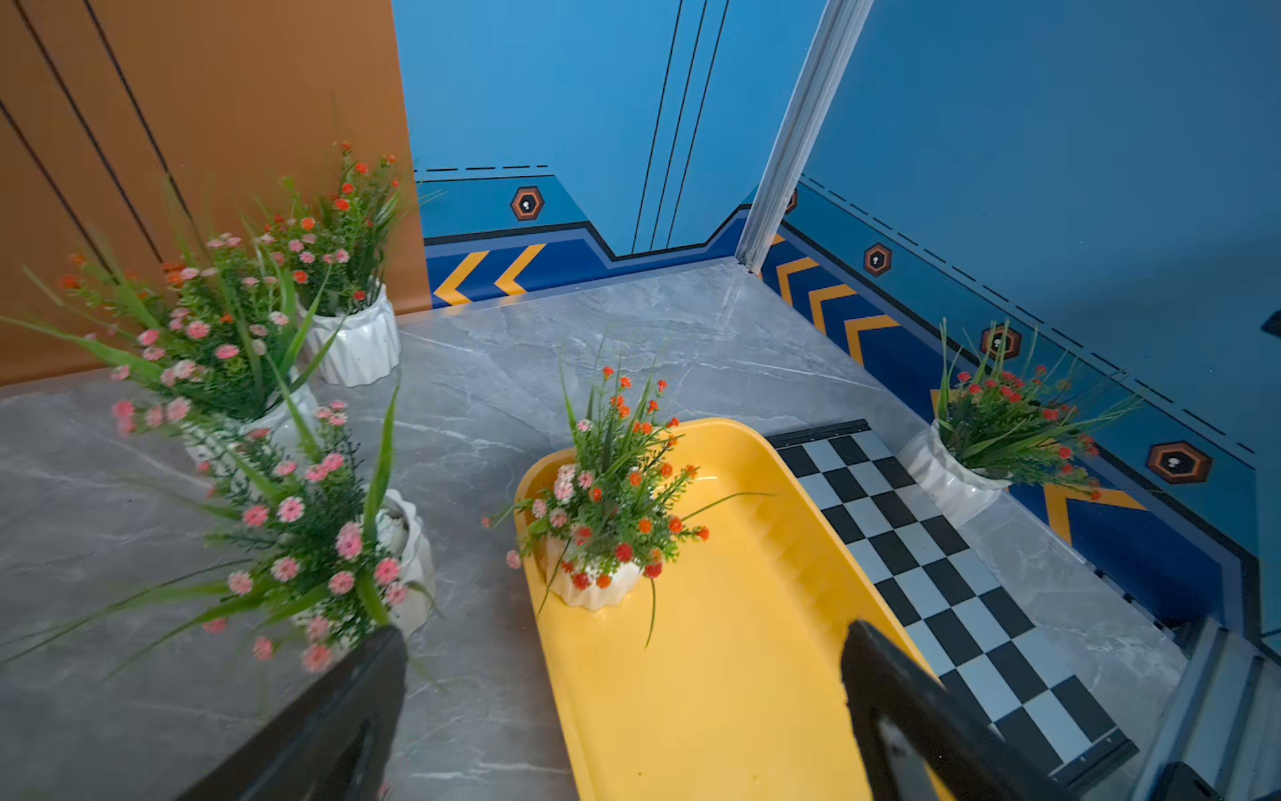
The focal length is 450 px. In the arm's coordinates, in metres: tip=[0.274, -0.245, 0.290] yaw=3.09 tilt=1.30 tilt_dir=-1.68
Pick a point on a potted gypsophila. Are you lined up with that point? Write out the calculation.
Potted gypsophila: pixel (602, 528)
Spot straight below the gripper: below the image
Offset right in the image ≈ 0.012 m
Offset up in the image ≈ 0.102 m
Image right, in the arm's axes = (cos(yaw), sin(yaw)) = (cos(3.09), sin(3.09)) = (-0.999, 0.052)
Image up, in the arm's axes = (-sin(yaw), cos(yaw)) = (-0.052, -0.999)
Move = offset right * image right + offset up * image up = 0.012 * (-0.999, 0.052) + 0.102 * (-0.052, -0.999) = (-0.017, -0.101) m
New position = tip + move = (0.274, -0.245) + (-0.017, -0.101) = (0.257, -0.346) m
Length of the move = sqrt((-0.017)^2 + (-0.101)^2) = 0.102 m
Lined up (within 0.02 m)? 0.102 >= 0.02, so no
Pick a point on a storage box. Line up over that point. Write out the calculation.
Storage box: pixel (728, 693)
Spot straight below the gripper: below the image
Offset right in the image ≈ 0.137 m
Offset up in the image ≈ 0.071 m
Image right, in the arm's axes = (cos(yaw), sin(yaw)) = (cos(3.09), sin(3.09)) = (-0.999, 0.052)
Image up, in the arm's axes = (-sin(yaw), cos(yaw)) = (-0.052, -0.999)
Move = offset right * image right + offset up * image up = 0.137 * (-0.999, 0.052) + 0.071 * (-0.052, -0.999) = (-0.141, -0.064) m
New position = tip + move = (0.274, -0.245) + (-0.141, -0.064) = (0.133, -0.309) m
Length of the move = sqrt((-0.141)^2 + (-0.064)^2) = 0.155 m
Lined up before the move (within 0.02 m)? 0.155 >= 0.02, so no
